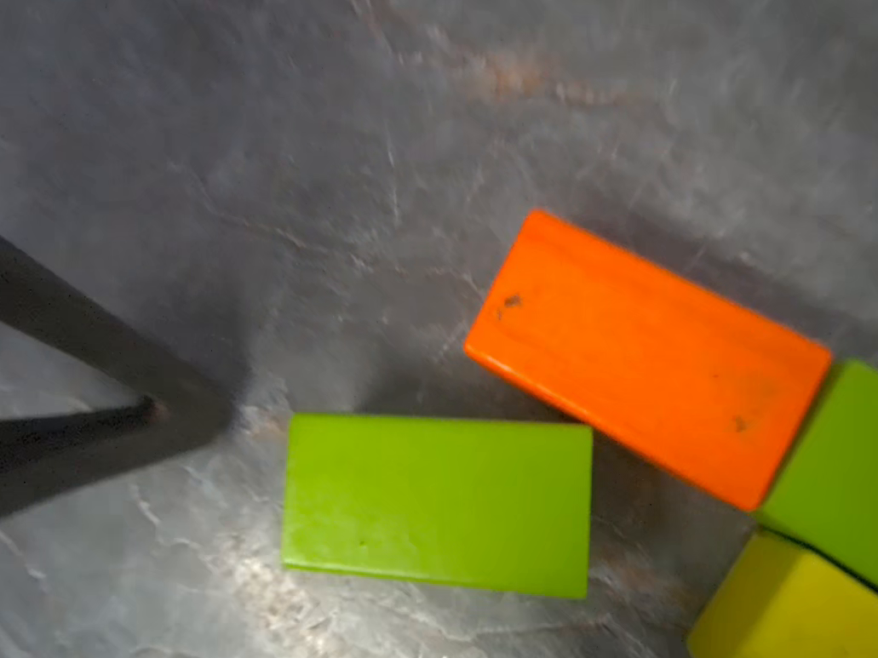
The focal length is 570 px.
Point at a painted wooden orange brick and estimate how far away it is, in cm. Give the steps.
Pixel: (676, 370)
Endpoints: (494, 283), (796, 434)
Span in pixels = sqrt((796 - 494)**2 + (434 - 283)**2) = 338 px
Real span ~ 5.6 cm
Depth = focal length * real span / span in pixels = 570 * 5.6 / 338 = 9.4 cm
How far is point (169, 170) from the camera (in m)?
0.154
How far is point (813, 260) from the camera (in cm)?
12.4
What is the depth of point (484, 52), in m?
0.140
